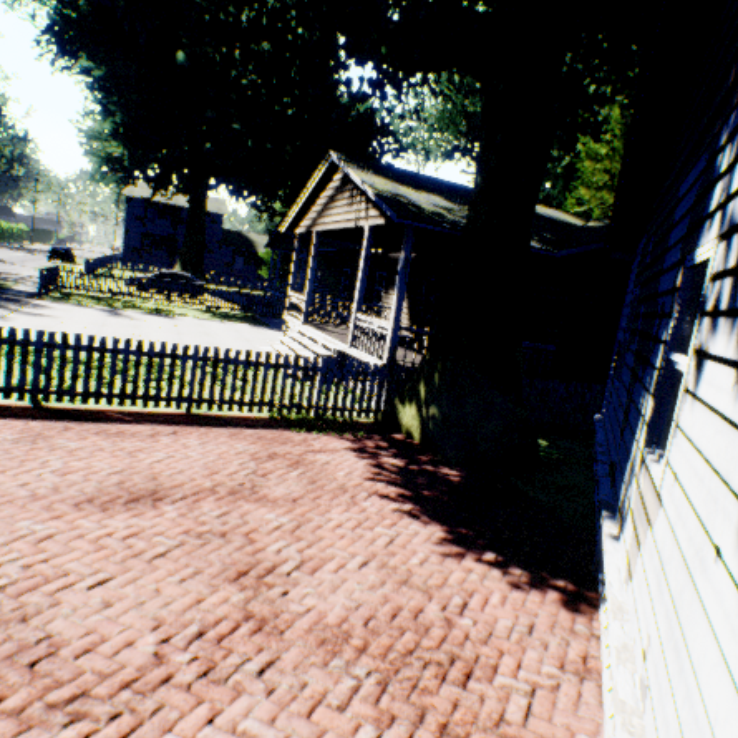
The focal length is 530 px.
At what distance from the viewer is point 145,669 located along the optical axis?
3896mm

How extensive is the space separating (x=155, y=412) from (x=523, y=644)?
7447 millimetres

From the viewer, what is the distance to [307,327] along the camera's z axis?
18.6m

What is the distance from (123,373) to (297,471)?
3894mm

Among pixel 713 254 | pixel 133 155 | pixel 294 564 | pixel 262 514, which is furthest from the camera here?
pixel 133 155

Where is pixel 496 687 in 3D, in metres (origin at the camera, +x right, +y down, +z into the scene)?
(1.01, 2.49, 4.27)

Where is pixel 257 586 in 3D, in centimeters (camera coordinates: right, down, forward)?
(-104, 202, 508)

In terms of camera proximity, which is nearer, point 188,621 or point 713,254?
point 713,254

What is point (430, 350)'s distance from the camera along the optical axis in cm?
1049

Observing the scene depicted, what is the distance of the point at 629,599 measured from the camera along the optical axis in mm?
3668

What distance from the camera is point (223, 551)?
5.57 metres

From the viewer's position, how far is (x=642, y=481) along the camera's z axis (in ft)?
13.4

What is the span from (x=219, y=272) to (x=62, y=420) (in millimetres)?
50728

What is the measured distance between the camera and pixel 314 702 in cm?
384

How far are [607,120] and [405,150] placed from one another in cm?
2036

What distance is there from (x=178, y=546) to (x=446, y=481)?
14.7 ft

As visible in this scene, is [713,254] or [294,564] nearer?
[713,254]

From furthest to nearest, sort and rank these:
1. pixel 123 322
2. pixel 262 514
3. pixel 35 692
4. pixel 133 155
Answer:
pixel 133 155, pixel 123 322, pixel 262 514, pixel 35 692

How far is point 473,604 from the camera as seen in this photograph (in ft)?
17.5

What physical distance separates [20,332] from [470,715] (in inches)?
619

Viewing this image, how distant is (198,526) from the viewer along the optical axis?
5.99m

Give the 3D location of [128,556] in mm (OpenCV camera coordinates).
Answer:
(-2309, 1789, 5217)

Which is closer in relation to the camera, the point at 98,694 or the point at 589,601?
the point at 98,694
